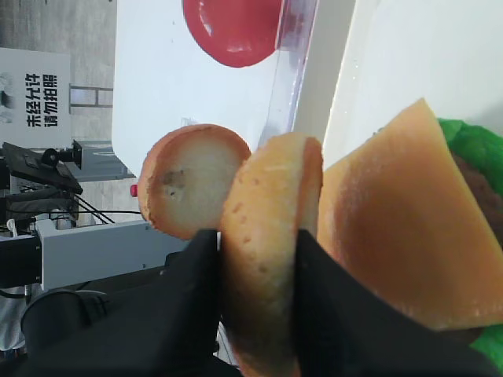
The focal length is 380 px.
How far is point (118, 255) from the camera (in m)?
0.948
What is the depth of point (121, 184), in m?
3.637
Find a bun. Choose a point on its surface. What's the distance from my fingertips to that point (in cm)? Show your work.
Where the fingertips would meet: at (252, 254), depth ~ 12.2 cm
Bun: at (189, 169), depth ~ 29.0 cm
Forward = object depth - fingertip depth = 29.0 - 12.2 = 16.8 cm
Right of the fingertips ~ -4.8 cm
Down from the fingertips ~ -3.0 cm
Total distance = sqrt(forward**2 + right**2 + down**2) = sqrt(16.8**2 + (-4.8)**2 + (-3.0)**2) = 17.7 cm
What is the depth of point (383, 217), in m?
0.166
